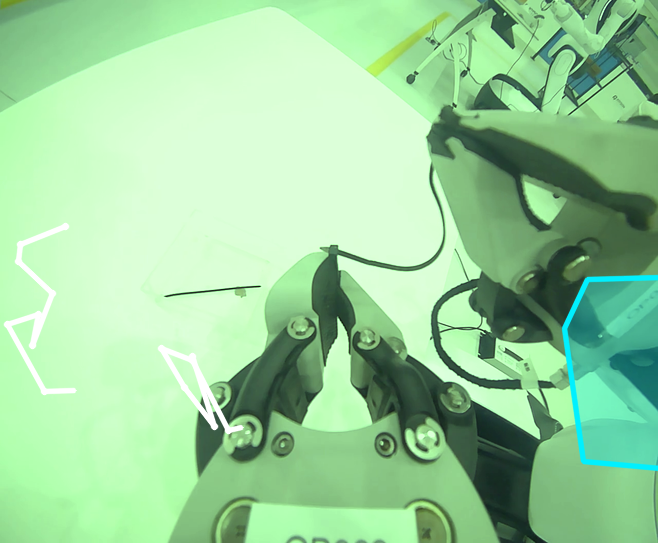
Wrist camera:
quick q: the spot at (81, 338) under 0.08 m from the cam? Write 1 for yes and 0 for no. 0
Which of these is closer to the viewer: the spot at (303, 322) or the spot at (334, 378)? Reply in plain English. Depth-wise, of the spot at (303, 322) and the spot at (334, 378), the nearer is the spot at (303, 322).
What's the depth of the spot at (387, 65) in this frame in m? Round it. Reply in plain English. The spot at (387, 65) is at a depth of 2.02 m.
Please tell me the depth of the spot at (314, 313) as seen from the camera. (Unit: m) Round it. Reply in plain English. Judging by eye, the spot at (314, 313) is 0.09 m from the camera.
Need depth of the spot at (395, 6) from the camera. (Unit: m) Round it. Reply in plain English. In this image, the depth of the spot at (395, 6) is roughly 2.62 m.
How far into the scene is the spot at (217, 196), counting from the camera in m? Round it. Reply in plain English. Along the camera's viewing axis, the spot at (217, 196) is 0.30 m out.
